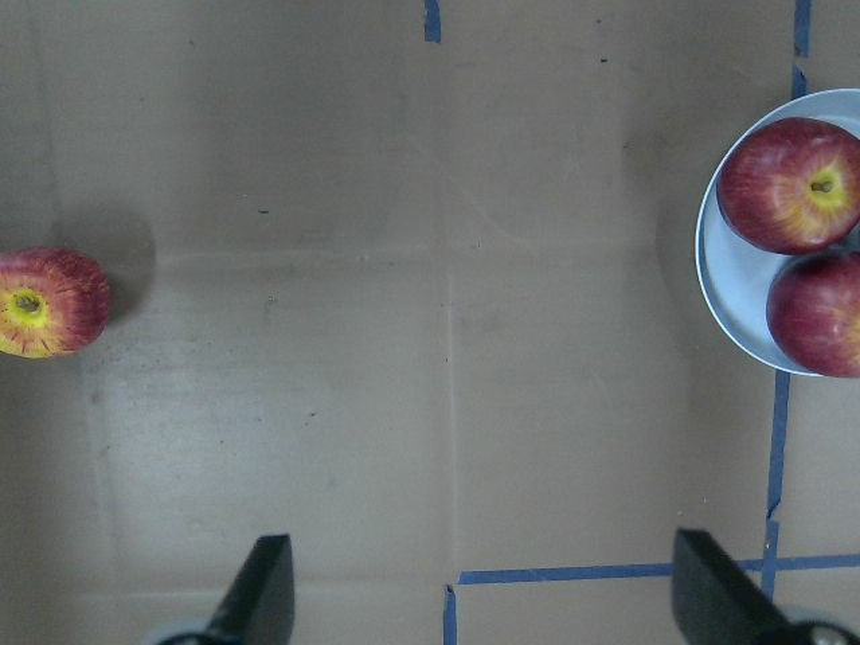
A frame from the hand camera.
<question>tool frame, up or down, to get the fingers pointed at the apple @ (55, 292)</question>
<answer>up</answer>
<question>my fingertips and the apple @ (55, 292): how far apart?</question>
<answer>12.3 inches</answer>
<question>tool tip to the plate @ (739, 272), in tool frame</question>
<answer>7.5 inches to the right; 2.6 inches up; 10.5 inches forward</answer>
